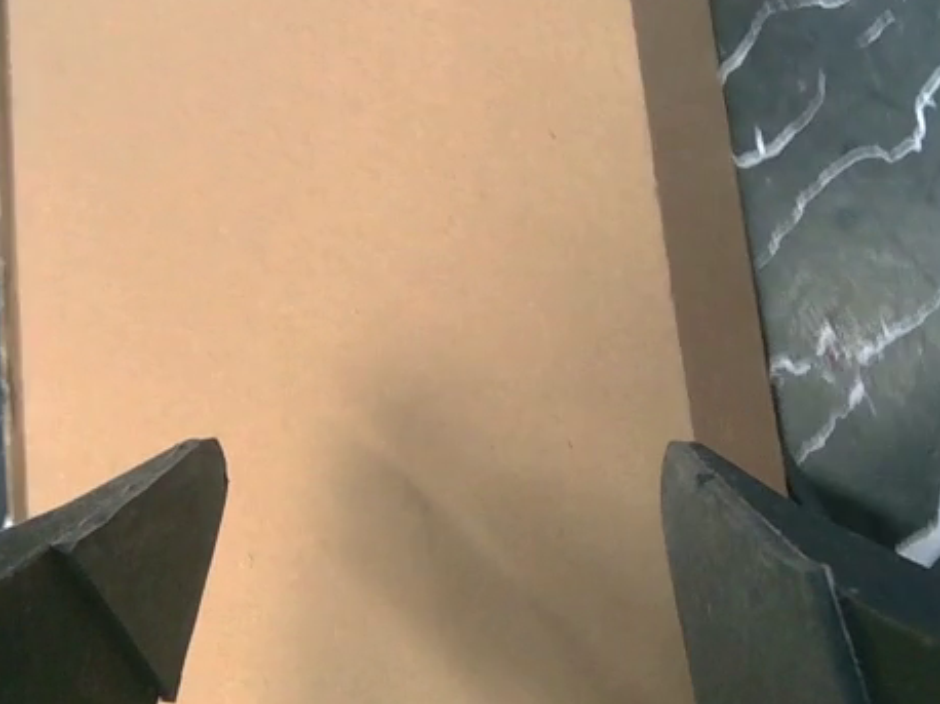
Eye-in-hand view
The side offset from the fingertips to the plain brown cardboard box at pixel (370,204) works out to 1.6 centimetres to the left.
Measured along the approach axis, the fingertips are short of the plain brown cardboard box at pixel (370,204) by 6.9 centimetres.
